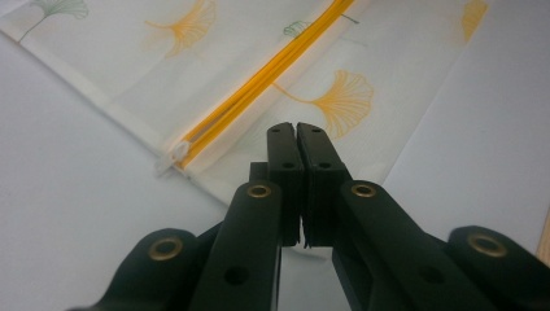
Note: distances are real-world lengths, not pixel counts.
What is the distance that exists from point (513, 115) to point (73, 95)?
0.274 m

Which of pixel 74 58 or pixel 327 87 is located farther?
pixel 74 58

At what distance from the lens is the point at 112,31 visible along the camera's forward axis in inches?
8.76

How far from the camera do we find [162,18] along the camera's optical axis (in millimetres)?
227

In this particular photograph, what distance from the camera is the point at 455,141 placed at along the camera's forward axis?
0.151 metres

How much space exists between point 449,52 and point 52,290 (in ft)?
0.850

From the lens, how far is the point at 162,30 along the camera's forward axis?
0.219m

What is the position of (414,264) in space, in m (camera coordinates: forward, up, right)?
(0.042, -0.016, 0.021)

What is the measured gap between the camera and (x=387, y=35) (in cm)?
19.9

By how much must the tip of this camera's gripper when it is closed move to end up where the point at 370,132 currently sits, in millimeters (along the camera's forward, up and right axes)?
(50, 8, 48)

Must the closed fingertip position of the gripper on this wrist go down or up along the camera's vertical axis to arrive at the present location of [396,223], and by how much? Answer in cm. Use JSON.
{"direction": "down", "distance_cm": 1.7}

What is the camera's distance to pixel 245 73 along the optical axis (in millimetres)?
187

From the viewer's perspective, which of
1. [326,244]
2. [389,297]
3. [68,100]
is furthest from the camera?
[68,100]

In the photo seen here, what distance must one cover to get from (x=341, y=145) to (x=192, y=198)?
0.084 meters

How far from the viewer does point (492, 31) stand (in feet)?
0.644

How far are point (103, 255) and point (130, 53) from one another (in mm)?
146

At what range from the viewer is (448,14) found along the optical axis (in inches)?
8.21

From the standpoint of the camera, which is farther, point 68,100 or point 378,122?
point 68,100

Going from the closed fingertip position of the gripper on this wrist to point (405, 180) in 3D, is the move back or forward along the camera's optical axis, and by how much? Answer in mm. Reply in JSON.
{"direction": "forward", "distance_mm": 33}

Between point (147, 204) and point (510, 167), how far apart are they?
0.185 m

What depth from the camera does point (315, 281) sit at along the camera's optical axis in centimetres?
11.9

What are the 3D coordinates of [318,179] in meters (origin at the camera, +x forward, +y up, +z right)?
(0.063, -0.005, 0.010)

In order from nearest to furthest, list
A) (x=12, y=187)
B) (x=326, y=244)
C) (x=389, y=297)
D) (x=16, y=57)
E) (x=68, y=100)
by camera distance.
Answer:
(x=389, y=297) → (x=326, y=244) → (x=12, y=187) → (x=68, y=100) → (x=16, y=57)

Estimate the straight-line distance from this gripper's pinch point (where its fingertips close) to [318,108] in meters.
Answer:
0.069

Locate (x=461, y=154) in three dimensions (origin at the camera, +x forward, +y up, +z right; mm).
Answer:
(147, 0, 97)

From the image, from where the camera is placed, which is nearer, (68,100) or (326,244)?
(326,244)
